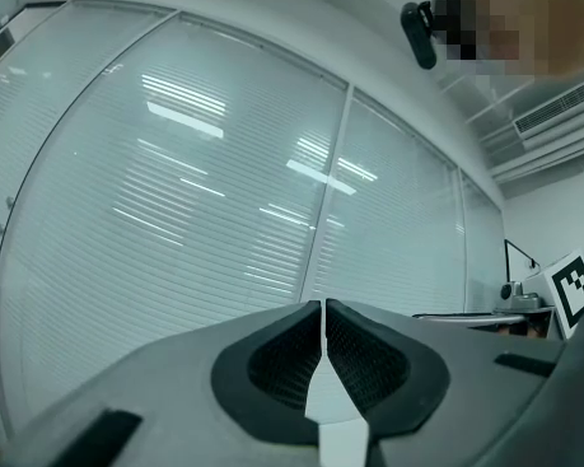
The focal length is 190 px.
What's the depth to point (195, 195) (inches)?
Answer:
Approximately 22.9 in
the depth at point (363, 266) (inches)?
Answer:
Approximately 29.6 in
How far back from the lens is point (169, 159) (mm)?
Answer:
Approximately 563 mm
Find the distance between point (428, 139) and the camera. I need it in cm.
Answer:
Approximately 108.2 cm
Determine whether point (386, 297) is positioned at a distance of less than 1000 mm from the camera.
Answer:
Yes
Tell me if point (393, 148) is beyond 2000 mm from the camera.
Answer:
No
